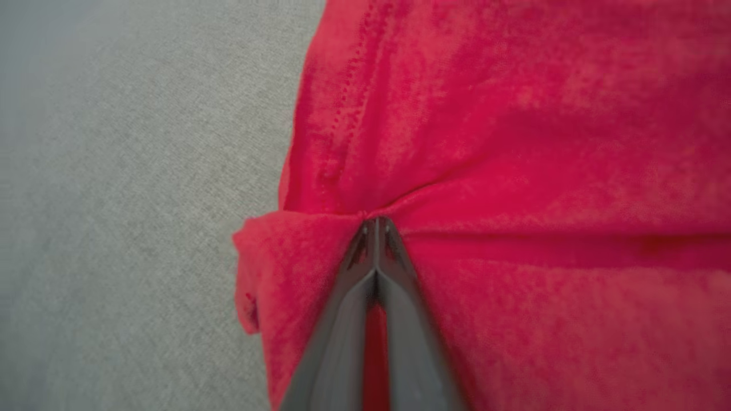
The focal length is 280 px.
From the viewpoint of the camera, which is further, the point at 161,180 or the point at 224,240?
the point at 161,180

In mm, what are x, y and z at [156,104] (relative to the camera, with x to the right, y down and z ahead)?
(-130, -62, 173)

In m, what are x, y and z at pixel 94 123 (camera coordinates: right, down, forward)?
(-0.182, -0.054, 0.183)

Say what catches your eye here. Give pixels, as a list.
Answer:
- red garment (513,143)

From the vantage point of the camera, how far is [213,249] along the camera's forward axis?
0.122 meters

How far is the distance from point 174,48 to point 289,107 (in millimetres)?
125

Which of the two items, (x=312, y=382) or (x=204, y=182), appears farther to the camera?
(x=204, y=182)

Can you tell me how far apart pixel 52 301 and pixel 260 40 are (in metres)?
0.186

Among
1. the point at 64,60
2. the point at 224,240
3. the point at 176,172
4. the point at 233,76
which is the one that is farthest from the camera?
the point at 64,60

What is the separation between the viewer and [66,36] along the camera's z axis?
0.271m

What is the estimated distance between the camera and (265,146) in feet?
0.450

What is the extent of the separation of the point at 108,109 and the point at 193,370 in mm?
185

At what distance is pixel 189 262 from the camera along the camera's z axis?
0.123 m

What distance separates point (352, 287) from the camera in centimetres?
7.2

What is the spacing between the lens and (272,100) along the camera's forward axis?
5.89 inches

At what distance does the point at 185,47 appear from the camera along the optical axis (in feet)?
0.631

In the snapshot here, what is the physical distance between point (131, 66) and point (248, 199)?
171mm

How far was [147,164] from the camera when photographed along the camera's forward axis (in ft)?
0.503
